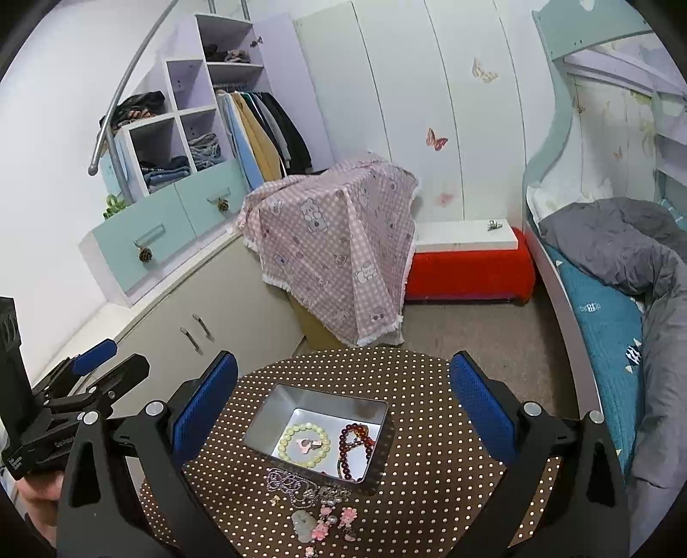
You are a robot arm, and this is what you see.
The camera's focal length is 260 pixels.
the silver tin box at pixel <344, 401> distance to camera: 27.0 centimetres
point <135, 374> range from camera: 12.9 centimetres
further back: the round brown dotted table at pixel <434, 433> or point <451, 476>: the round brown dotted table at pixel <434, 433>
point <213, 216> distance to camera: 97.6 centimetres
